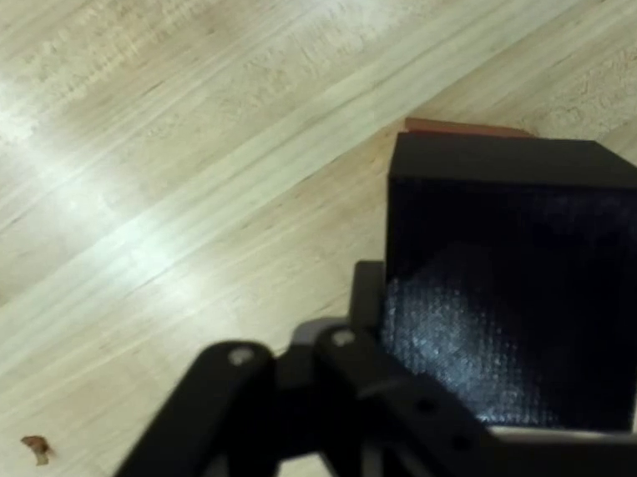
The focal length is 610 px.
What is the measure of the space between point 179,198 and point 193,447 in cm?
19.9

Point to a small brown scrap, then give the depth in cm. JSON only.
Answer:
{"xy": [37, 450], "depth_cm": 33.0}

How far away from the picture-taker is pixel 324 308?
11.26 inches

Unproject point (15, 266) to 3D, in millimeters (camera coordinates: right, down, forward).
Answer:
(-137, 13, 302)

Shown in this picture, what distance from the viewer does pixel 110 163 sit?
0.281m

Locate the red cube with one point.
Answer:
(464,127)

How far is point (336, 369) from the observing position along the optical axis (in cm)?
11.0

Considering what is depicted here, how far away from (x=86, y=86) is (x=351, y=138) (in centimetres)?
11.4

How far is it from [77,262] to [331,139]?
13.1 centimetres

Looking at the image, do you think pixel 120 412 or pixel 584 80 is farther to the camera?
pixel 120 412

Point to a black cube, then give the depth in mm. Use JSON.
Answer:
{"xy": [526, 284], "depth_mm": 140}

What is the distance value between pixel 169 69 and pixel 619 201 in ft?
0.644

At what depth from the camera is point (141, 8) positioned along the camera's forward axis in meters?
0.260

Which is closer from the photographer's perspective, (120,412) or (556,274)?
(556,274)

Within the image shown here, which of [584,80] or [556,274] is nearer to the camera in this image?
[556,274]

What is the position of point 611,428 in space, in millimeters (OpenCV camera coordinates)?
(73, 48, 146)

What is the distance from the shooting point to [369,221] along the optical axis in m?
0.271

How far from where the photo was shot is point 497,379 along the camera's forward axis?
5.77 inches

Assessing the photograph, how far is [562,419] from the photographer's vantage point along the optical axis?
0.147 metres

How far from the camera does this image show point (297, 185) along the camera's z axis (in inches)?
10.68
